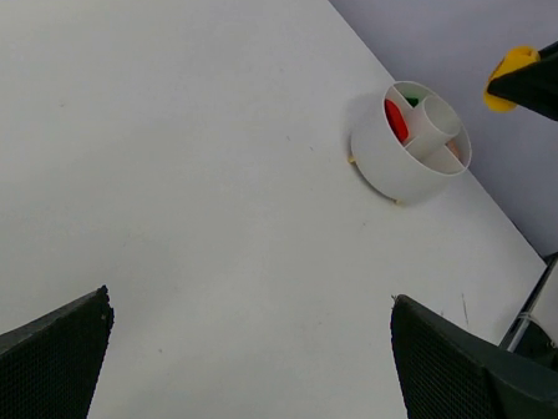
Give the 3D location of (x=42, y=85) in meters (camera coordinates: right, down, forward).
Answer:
(-0.250, -0.131, 0.517)

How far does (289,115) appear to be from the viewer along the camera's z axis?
2.218 ft

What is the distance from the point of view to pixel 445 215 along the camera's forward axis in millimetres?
737

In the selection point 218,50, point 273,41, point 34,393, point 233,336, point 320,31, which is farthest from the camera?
point 320,31

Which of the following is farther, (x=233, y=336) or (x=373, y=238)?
(x=373, y=238)

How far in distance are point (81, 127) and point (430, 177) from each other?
0.419 metres

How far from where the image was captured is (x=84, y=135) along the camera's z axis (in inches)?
20.17

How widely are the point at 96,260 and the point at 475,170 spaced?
2.189 ft

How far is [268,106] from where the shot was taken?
0.664 meters

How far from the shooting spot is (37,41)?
0.539 m

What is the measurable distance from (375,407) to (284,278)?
6.83 inches

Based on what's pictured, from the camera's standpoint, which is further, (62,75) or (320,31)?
(320,31)

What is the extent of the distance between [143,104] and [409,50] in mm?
489

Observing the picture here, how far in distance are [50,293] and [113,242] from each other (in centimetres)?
7.7

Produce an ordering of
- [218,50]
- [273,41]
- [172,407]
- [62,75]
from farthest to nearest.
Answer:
[273,41]
[218,50]
[62,75]
[172,407]

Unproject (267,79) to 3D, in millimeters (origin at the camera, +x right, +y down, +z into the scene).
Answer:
(-17, -179, 688)

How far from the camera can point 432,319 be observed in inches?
4.65

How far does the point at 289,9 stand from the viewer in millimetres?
789

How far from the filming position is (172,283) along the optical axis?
481mm

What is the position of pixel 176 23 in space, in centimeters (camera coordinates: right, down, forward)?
(-13.6, -24.5, 65.5)

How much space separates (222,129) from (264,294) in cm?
21.5

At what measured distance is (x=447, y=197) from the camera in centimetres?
76.0

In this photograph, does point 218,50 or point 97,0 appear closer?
point 97,0
